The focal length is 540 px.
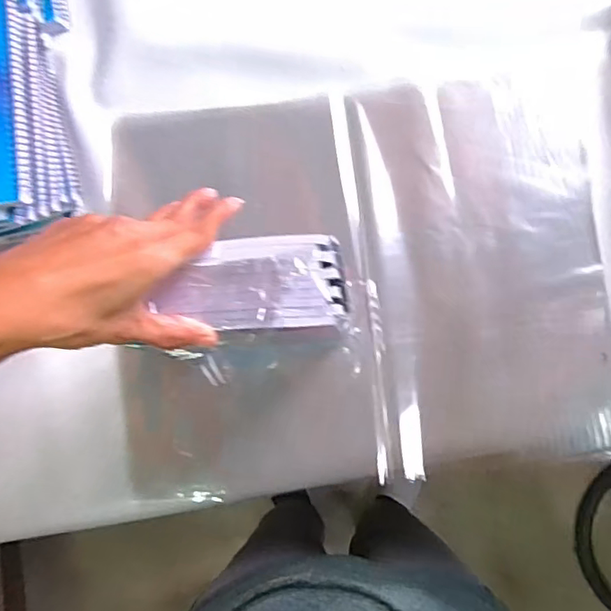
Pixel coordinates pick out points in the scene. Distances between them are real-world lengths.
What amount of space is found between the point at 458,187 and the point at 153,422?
0.385m

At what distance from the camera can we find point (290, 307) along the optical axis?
341 mm

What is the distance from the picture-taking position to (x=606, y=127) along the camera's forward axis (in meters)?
0.532

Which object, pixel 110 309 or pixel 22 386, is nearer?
pixel 110 309

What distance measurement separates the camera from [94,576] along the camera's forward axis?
1473 mm

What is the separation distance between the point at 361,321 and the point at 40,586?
135.7cm

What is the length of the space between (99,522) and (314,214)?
37.1 centimetres

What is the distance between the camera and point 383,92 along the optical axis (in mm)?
565

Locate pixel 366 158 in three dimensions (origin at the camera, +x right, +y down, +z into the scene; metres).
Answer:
(0.068, -0.153, 0.557)

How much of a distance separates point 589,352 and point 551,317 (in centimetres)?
5.0

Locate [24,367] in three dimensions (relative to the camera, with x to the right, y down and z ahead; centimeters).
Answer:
(-26.5, 5.9, 54.8)

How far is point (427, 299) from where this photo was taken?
1.726 ft

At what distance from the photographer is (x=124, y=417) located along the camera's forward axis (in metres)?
0.547

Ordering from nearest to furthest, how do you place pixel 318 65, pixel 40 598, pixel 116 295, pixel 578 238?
pixel 116 295 < pixel 578 238 < pixel 318 65 < pixel 40 598

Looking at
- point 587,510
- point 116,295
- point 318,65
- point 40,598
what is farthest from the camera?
point 40,598

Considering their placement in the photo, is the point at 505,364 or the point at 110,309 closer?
the point at 110,309

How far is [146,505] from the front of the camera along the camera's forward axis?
1.790ft

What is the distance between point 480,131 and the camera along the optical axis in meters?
0.542

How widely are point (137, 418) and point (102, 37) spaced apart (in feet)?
1.334

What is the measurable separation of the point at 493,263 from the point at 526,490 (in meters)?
0.931

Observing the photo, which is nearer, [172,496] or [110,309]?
[110,309]

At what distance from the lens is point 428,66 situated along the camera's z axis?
0.566 meters

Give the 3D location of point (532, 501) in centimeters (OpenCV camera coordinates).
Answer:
(55.2, 47.0, 124.6)
